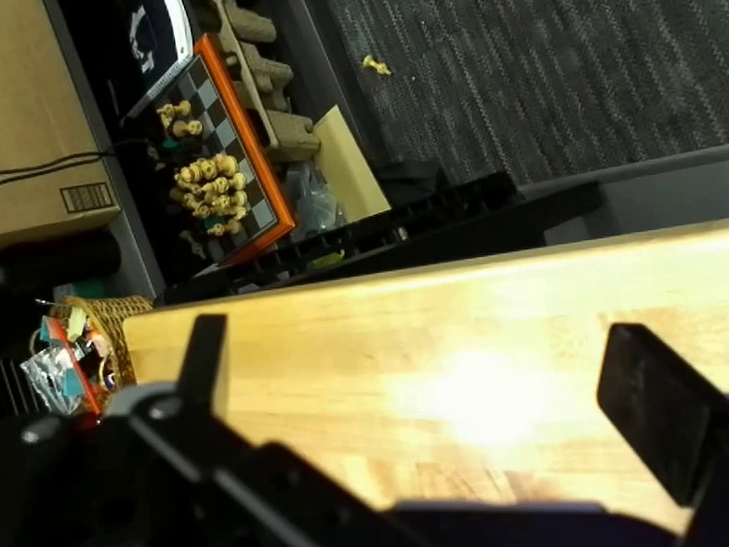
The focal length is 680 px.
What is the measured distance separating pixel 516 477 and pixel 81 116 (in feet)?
3.21

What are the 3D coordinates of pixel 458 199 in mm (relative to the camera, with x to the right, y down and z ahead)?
(185, -147, 1384)

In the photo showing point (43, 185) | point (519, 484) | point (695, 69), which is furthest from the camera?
point (695, 69)

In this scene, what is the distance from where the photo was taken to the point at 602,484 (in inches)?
13.45

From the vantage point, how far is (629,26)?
1238mm

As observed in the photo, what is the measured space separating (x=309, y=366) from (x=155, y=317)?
0.610ft

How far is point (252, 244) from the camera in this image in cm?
128.4

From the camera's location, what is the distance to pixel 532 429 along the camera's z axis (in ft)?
1.18

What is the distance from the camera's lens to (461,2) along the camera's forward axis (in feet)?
4.66

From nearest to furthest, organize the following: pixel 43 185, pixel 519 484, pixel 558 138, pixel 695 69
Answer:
pixel 519 484, pixel 43 185, pixel 695 69, pixel 558 138

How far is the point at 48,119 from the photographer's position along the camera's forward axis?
1046 mm

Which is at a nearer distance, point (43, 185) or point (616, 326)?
point (616, 326)

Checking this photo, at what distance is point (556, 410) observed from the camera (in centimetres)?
34.7

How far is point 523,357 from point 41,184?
0.88m

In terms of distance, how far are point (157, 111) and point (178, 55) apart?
128mm

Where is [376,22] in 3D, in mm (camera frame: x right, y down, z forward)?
(24, -572, 1562)

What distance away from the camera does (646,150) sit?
1275mm

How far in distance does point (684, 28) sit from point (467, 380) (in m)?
1.05

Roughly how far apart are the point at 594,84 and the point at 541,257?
1.08 meters

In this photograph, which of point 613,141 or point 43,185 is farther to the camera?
point 613,141

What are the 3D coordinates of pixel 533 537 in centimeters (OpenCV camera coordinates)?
(2.2, 3.5, 9.3)

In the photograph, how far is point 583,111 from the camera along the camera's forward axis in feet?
4.34
